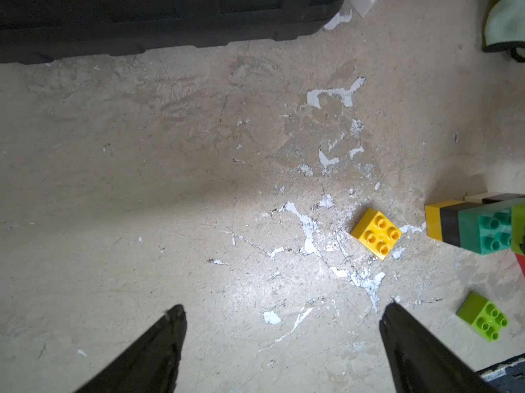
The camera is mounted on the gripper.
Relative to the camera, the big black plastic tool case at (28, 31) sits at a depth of 130 mm.
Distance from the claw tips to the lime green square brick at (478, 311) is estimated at 247 mm.
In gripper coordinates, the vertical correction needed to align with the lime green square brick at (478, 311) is 119 mm down.
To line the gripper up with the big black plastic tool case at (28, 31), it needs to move 155 mm to the left.
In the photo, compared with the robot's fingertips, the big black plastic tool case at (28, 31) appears higher.
